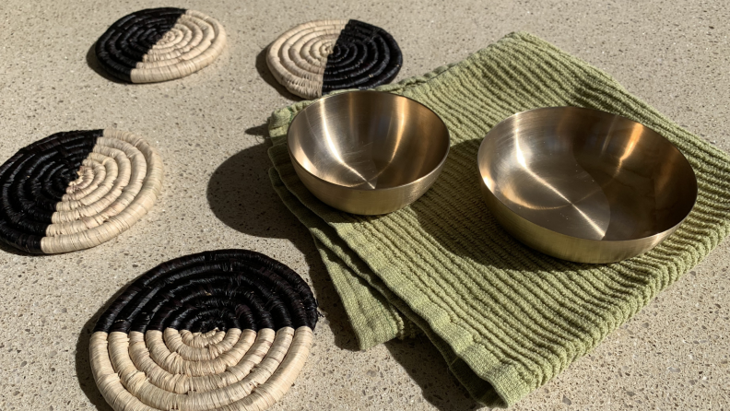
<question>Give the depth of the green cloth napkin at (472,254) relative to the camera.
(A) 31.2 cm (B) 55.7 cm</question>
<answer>(B)</answer>
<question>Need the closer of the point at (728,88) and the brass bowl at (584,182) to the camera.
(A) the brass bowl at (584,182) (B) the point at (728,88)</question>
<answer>(A)</answer>
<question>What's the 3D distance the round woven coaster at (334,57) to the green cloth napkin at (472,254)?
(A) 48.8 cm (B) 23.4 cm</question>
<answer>(B)</answer>
